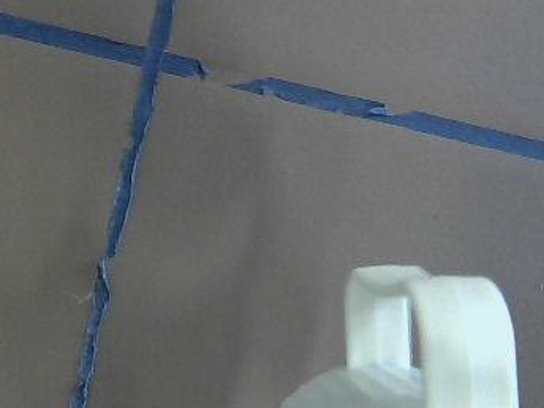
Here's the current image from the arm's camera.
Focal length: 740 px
If you measured straight from pixel (83, 98) to pixel (323, 52) with a ruler, what would you get (cm)? No need to be exact. Don't use digits.
Thirteen centimetres.
Range to pixel (75, 130) (cm)? No need to be exact. Don't use digits.
Thirty-seven centimetres.
Is distance camera to pixel (332, 207) smaller than 80 centimetres?
Yes.
